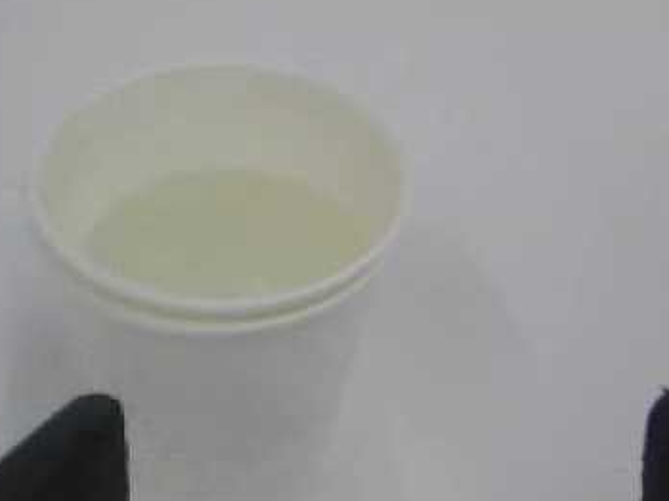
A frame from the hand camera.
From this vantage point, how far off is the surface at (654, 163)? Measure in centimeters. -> Approximately 32.2cm
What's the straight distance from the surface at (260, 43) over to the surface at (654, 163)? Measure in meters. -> Approximately 0.154m
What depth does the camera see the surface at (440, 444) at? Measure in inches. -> Approximately 9.1in
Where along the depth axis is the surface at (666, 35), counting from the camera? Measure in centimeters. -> Approximately 39.1cm
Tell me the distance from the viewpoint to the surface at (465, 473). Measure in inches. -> Approximately 8.8in
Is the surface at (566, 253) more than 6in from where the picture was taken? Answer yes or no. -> Yes
